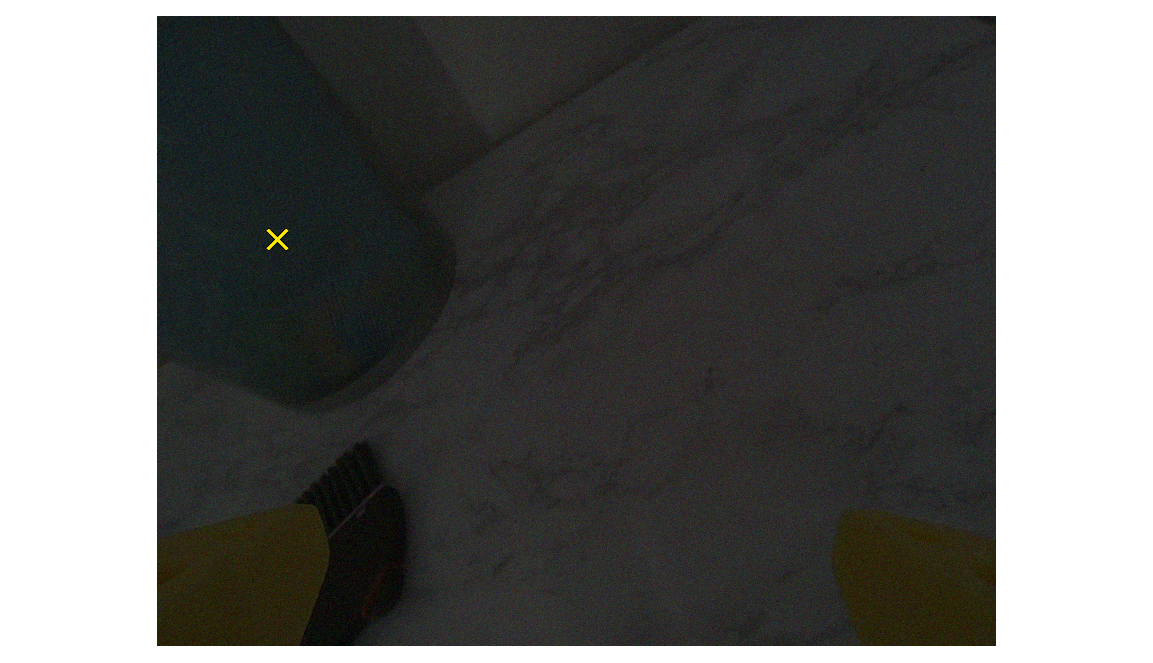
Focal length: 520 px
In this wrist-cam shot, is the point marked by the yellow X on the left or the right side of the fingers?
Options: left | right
left

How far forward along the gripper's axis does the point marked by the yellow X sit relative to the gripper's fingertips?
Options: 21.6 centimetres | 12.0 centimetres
21.6 centimetres

